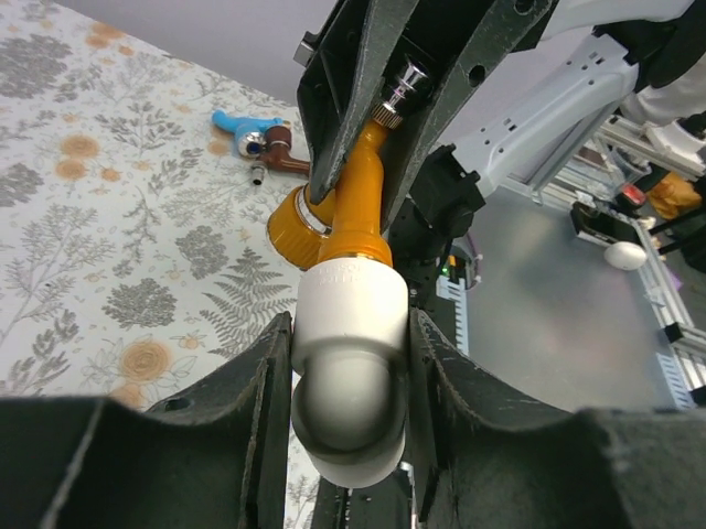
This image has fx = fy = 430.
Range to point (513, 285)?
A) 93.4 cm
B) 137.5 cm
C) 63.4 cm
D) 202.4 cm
C
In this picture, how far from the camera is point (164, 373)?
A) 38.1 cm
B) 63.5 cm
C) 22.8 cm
A
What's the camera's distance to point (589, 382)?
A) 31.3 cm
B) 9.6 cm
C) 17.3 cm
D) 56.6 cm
D
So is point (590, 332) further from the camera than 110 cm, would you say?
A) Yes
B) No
B
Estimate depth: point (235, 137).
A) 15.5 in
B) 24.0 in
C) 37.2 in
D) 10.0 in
B
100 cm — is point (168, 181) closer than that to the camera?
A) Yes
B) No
A
